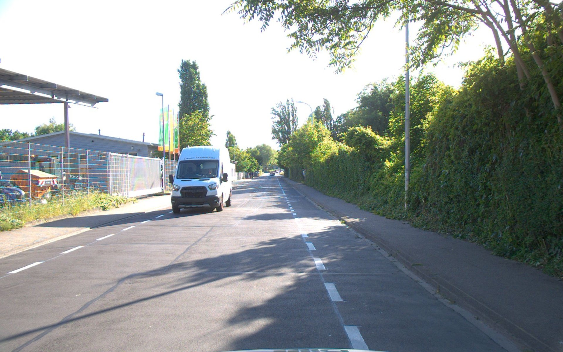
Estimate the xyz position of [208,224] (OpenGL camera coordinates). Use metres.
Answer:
(-2.48, -1.55, -15.13)

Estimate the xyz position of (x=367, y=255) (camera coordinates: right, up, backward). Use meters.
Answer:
(1.57, -1.52, -9.15)

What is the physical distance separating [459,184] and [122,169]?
21070mm

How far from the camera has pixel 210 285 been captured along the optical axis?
6.66 m

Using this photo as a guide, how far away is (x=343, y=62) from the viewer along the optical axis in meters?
9.96

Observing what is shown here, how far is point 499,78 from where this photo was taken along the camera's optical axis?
325 inches

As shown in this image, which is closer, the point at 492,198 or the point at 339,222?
the point at 492,198

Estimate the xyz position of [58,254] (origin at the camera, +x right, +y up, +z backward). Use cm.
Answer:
(-485, -164, -1010)

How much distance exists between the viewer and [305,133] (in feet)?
168

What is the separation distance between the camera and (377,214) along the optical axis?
1660 cm

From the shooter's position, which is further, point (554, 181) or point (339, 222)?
point (339, 222)

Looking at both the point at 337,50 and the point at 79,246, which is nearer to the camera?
the point at 337,50

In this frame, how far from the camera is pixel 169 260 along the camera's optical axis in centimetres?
882

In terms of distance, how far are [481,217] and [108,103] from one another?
23710 mm

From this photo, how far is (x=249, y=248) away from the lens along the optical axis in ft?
33.2

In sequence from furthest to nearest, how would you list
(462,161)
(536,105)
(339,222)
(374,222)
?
1. (339,222)
2. (374,222)
3. (462,161)
4. (536,105)

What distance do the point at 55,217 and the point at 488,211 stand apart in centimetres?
1455

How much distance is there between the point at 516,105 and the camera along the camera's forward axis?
26.0ft

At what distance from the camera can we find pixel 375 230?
1248 cm

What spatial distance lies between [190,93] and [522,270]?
51500 millimetres

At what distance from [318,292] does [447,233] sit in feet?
17.7

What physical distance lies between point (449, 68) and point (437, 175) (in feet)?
13.3

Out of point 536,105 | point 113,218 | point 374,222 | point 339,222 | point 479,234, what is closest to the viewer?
point 536,105
